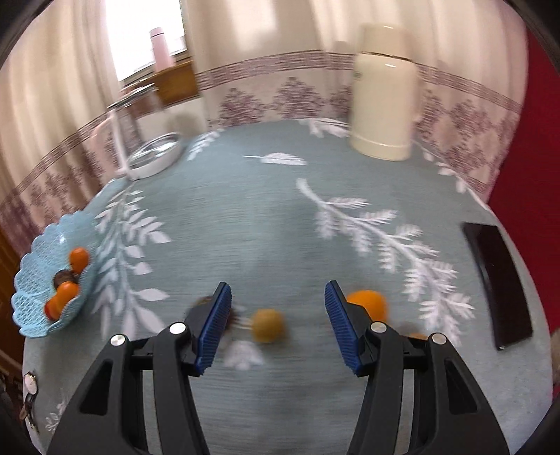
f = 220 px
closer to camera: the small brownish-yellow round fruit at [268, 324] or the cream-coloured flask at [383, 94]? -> The small brownish-yellow round fruit.
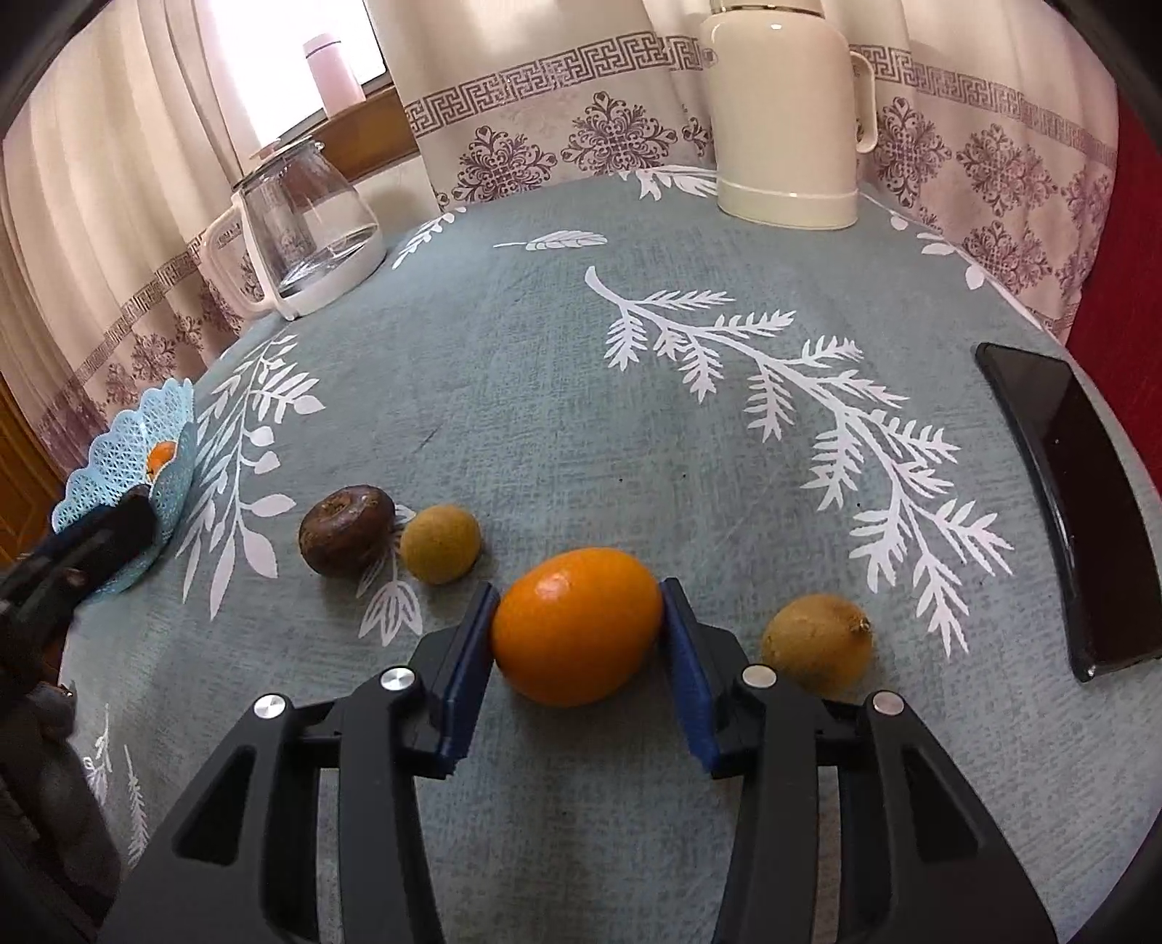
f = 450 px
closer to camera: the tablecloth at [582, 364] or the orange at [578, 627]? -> The orange.
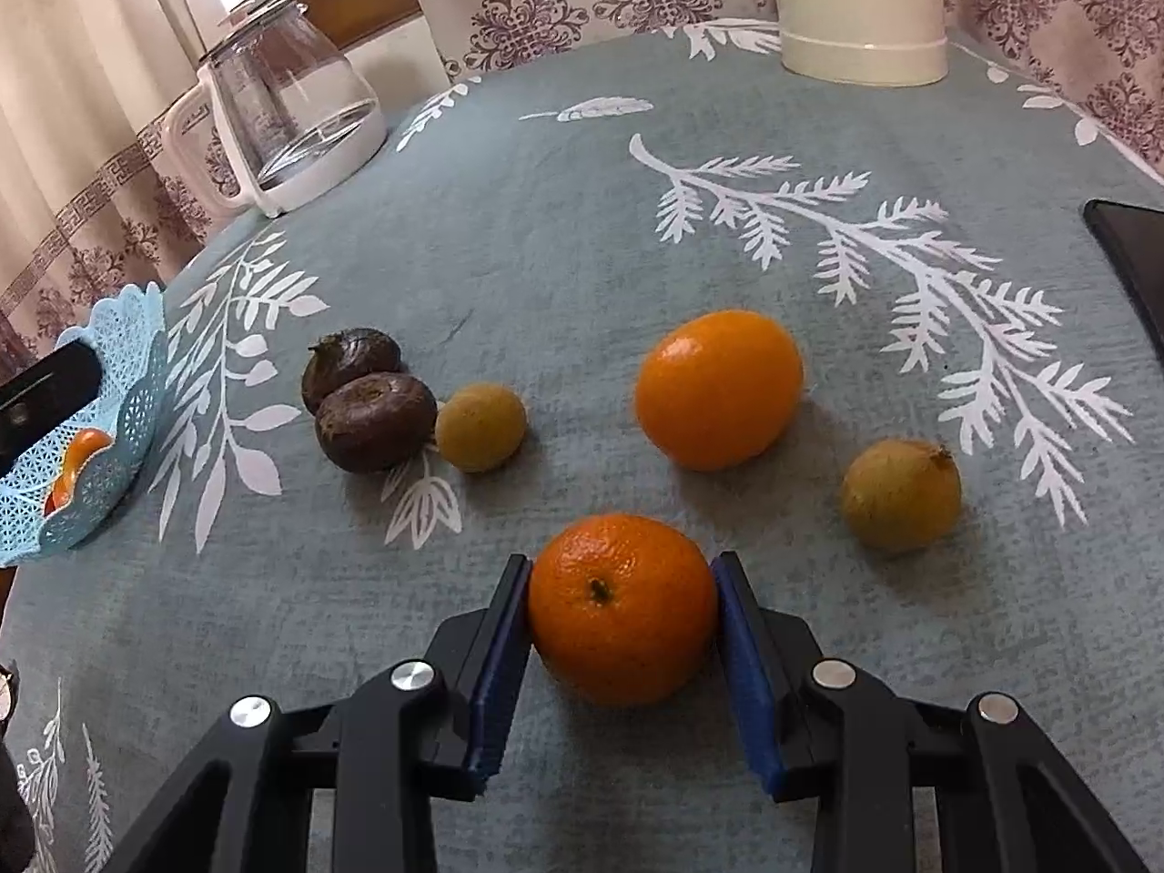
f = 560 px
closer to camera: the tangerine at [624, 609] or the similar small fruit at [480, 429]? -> The tangerine.
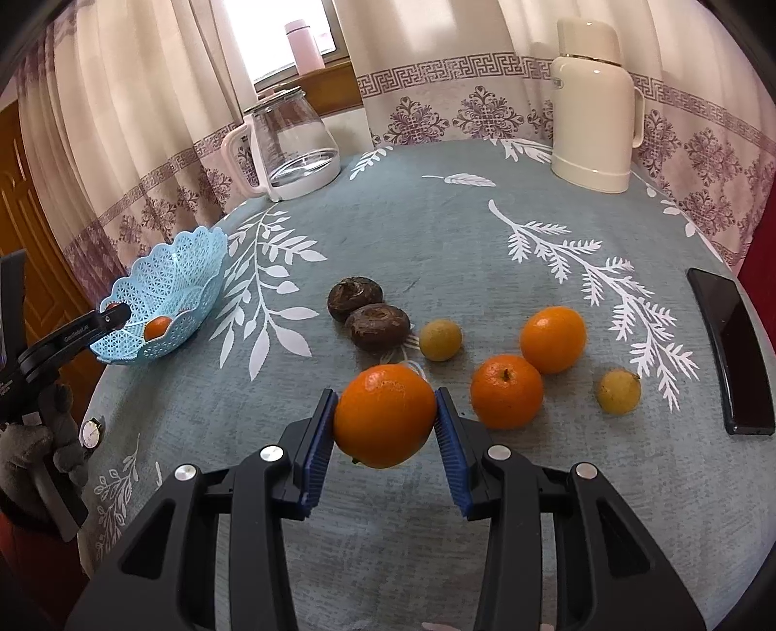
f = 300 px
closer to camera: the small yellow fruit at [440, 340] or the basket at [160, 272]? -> The small yellow fruit.
